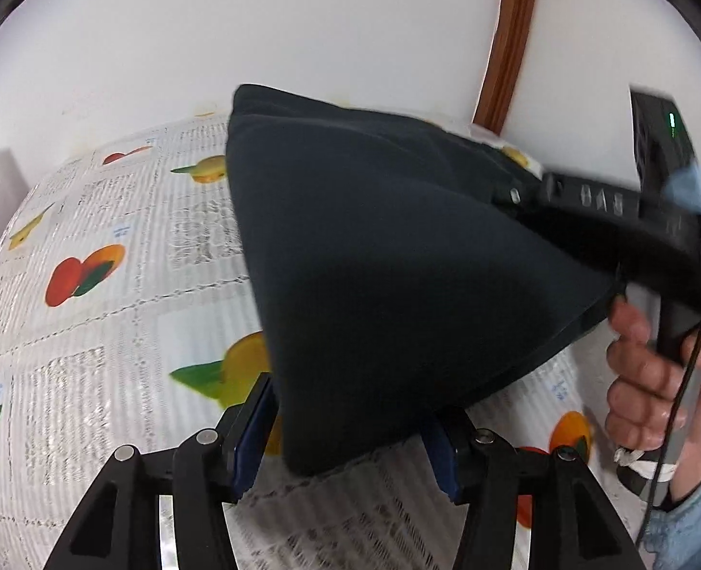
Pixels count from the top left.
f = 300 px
Q: From the camera's viewpoint, is point (409, 438) closer in than point (151, 148)?
1: Yes 2: No
A: 1
Q: Can you estimate how far point (146, 379) is from point (151, 148)?
1: 54.7 cm 2: 136.0 cm 3: 34.6 cm 4: 86.2 cm
A: 3
Q: Relative to the camera, is point (479, 132) farther off than point (122, 302)?
1: Yes 2: No
A: 1
Q: What's the depth to point (316, 59)?
1: 41.6 cm 2: 9.9 cm 3: 4.8 cm 4: 20.3 cm
A: 1
Q: Give an estimate of the distance between point (122, 302) and point (479, 132).
1: 46.2 cm 2: 31.1 cm 3: 68.4 cm
A: 3
Q: Taking 5 cm as the threshold, is point (146, 379) beyond it from the camera?
1: No 2: Yes
A: 2
Q: how far point (227, 72) from point (409, 438)
1: 54.4 cm 2: 28.3 cm
A: 1
Q: depth from camera for point (227, 72)
1: 17.2 cm 2: 36.8 cm
A: 2
